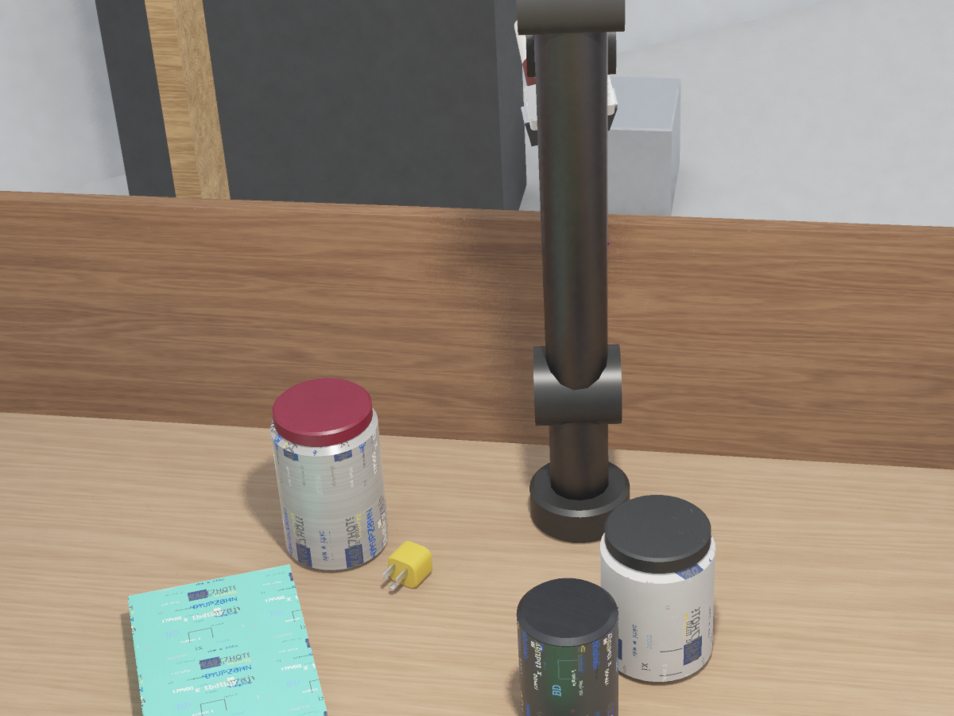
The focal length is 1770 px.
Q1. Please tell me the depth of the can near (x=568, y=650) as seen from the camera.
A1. 1.26 metres.

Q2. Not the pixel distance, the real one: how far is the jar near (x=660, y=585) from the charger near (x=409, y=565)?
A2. 0.25 metres.

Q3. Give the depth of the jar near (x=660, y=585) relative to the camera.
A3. 1.32 metres.

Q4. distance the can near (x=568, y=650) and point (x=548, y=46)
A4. 0.43 metres.

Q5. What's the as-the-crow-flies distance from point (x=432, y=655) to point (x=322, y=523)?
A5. 0.15 metres.

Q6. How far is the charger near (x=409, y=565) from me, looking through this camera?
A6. 1.47 metres.

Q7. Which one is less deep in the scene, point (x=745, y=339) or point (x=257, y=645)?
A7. Point (x=257, y=645).

